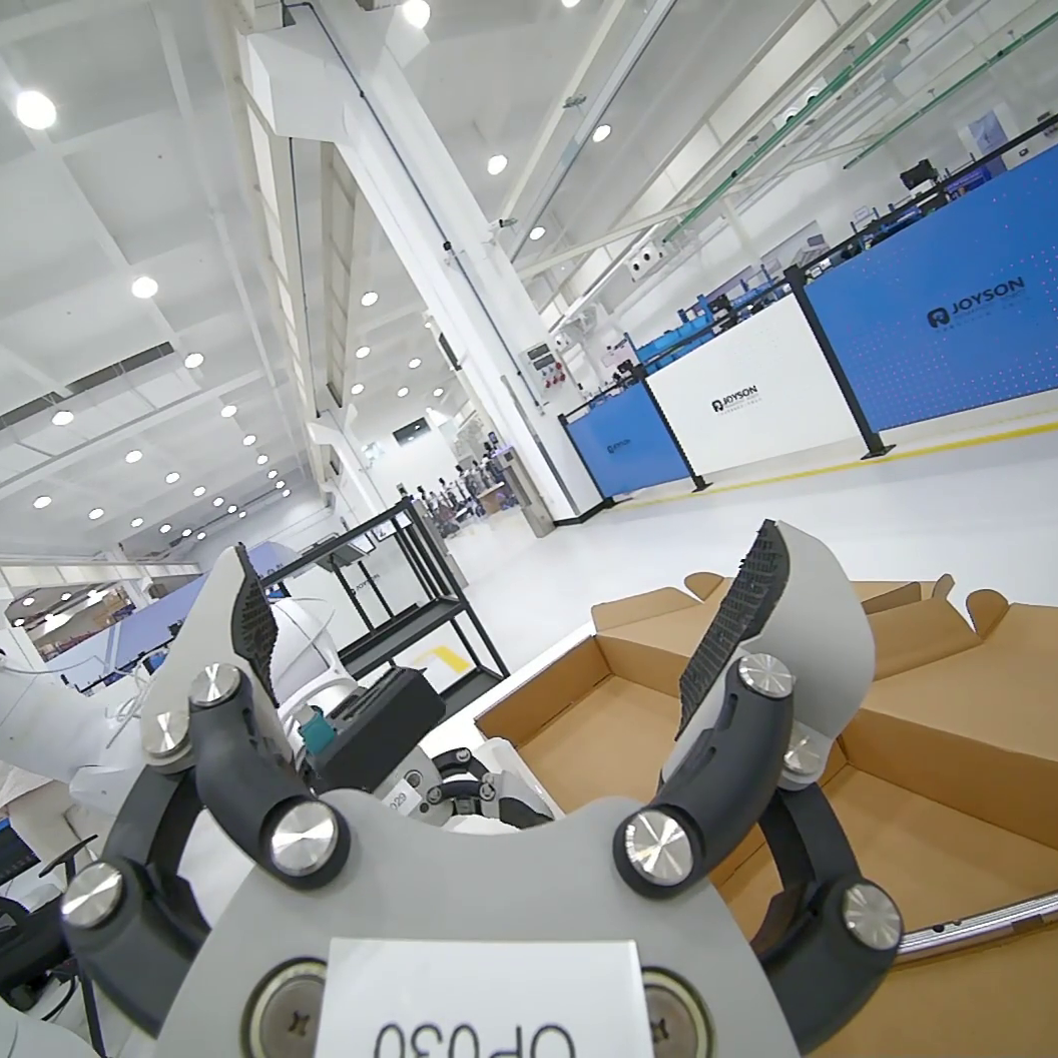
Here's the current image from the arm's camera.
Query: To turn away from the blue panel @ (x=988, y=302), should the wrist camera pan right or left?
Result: Left.
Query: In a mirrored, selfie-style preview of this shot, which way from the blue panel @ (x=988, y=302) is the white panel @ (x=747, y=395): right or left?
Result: Right.
